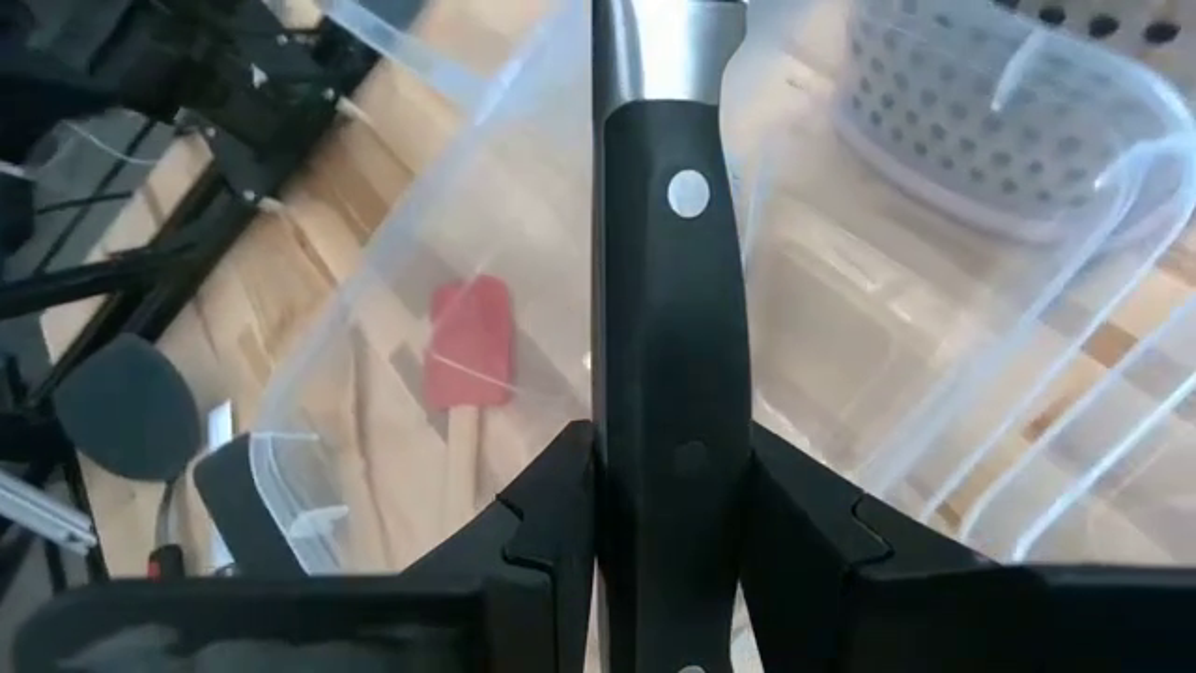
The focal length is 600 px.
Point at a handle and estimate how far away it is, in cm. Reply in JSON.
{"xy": [669, 309], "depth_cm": 7.9}
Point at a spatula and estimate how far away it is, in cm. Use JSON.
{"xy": [468, 363], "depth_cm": 38.4}
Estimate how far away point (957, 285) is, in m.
0.277
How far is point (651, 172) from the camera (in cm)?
8.0
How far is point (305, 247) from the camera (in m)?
0.481
